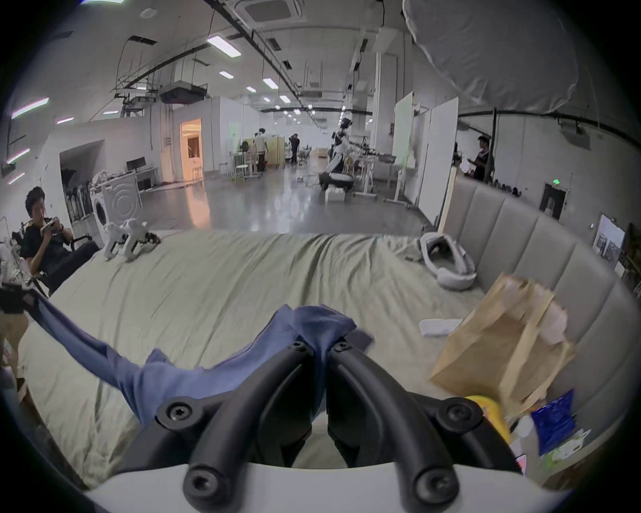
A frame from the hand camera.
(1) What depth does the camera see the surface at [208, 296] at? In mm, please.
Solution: approximately 508 mm
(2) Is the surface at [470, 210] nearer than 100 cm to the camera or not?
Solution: yes
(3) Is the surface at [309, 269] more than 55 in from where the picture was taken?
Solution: no
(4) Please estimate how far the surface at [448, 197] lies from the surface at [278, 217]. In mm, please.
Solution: approximately 2192 mm
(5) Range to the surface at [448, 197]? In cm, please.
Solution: approximately 79.0 cm
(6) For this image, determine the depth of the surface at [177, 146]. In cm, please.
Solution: approximately 497.3 cm
